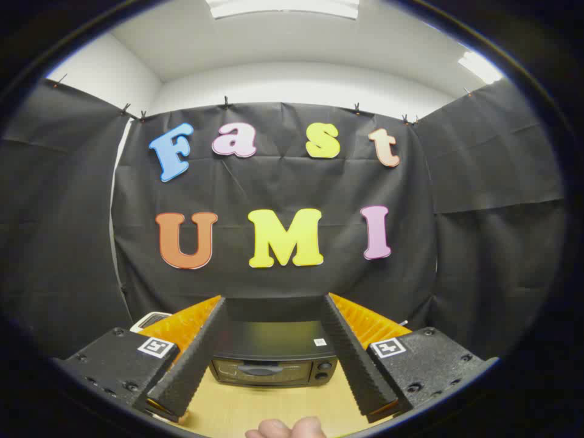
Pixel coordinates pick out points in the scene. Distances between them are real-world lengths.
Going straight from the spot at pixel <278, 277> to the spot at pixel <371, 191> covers 27.2 in.
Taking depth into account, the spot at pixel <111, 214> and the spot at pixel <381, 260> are 57.0 in apart.
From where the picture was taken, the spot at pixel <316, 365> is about 13.8 in away.
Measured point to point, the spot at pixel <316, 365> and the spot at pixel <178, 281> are 28.4 in apart.
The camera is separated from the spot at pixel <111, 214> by 26.8 in.
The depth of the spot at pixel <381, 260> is 36.4 in.
